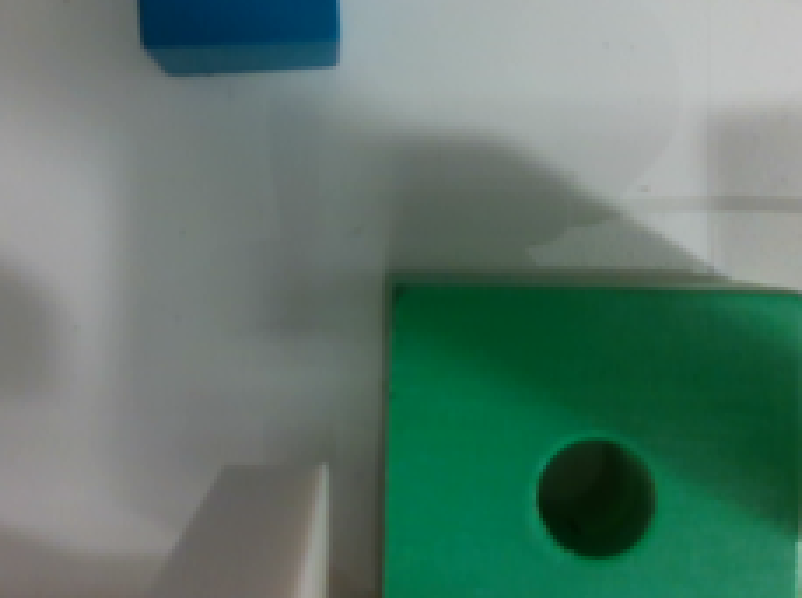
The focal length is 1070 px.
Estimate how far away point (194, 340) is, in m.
0.183
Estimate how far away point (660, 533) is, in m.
0.154
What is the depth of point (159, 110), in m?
0.182
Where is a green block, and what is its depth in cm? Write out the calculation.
Position in the image: (663, 494)
Opposite edges: (390, 459), (800, 464)
Size in pixels = √((800 - 390)² + (464 - 459)²) = 410 px
Actual size ≈ 5.8 cm
Distance from the camera = focal length · actual size / size in pixels = 1070 · 5.8 / 410 = 15.1 cm
